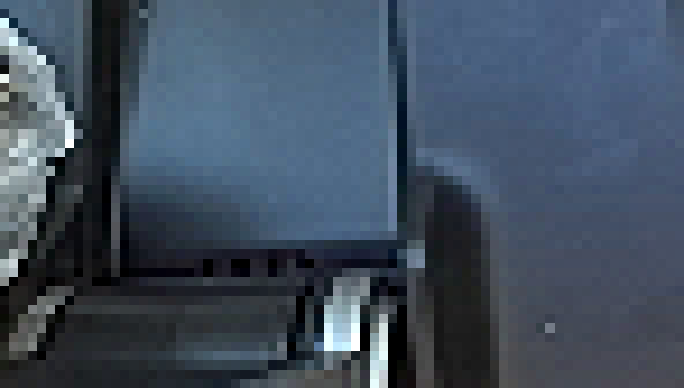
(1) Let me check the distance from the surface at <623, 291> to the surface at <13, 60>. (in inches)
Solution: Around 12 in.
(2) How far is it from the surface at <642, 272> over to the surface at <531, 189>? (in inches)
Solution: Around 2 in.
(3) How far away from the viewer does the surface at <513, 170> sit? (in inches)
Solution: Around 16 in.
(4) The surface at <429, 124> is how far from the camera? (in inches)
Solution: Around 16 in.
(5) depth of the surface at <623, 291>
(in inches)
Solution: Around 15 in.
(6) In this picture, how far from the camera is the surface at <586, 346>? (in inches)
Solution: Around 15 in.
(7) How far off is the surface at <642, 272> from whoever took this picture? (in inches)
Solution: Around 15 in.
